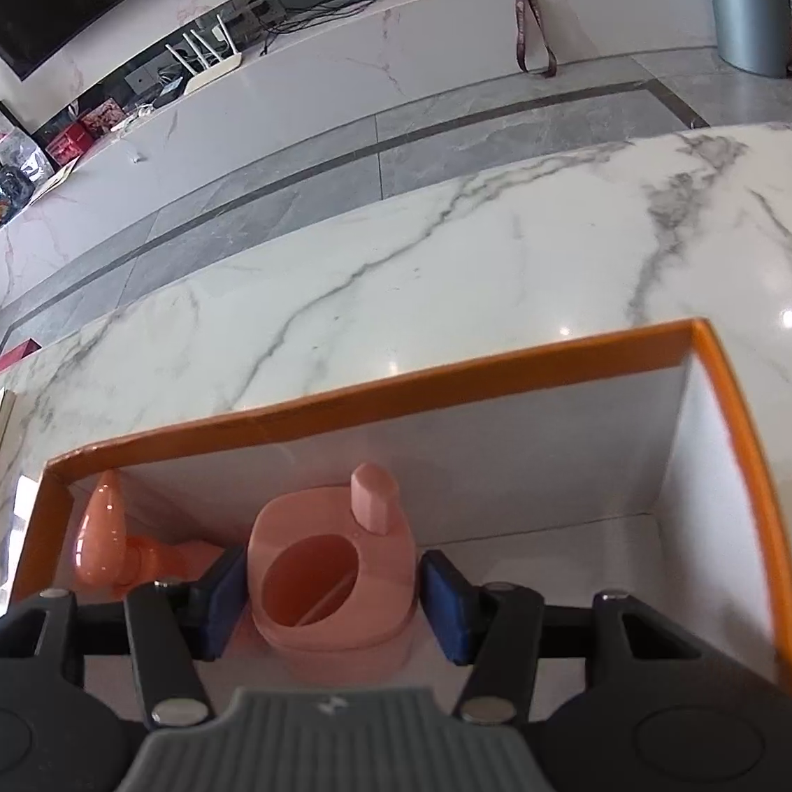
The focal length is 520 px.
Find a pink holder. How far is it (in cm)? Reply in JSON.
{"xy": [330, 553], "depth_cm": 12.7}
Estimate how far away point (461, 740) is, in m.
0.052
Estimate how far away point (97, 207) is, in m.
1.511
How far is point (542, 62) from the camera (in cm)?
106.7
